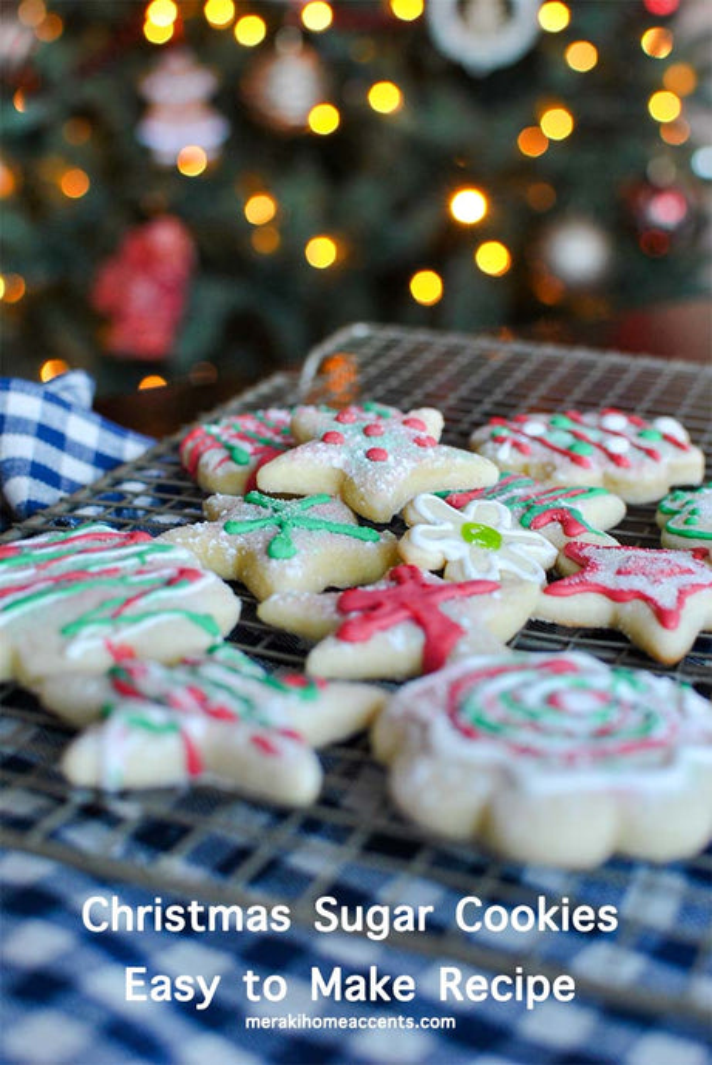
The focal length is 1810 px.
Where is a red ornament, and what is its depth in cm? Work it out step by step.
Pixel: (145, 289)
Edge pixels: (127, 357), (166, 215)
Size in pixels = √((166 - 127)² + (357 - 215)²) = 147 px
True size ≈ 10.5 cm
Distance from the camera = focal length · true size / size in pixels = 1810 · 10.5 / 147 = 129.3 cm
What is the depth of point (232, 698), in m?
0.545
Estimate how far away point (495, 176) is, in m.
1.289
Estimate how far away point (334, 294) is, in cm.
133.9
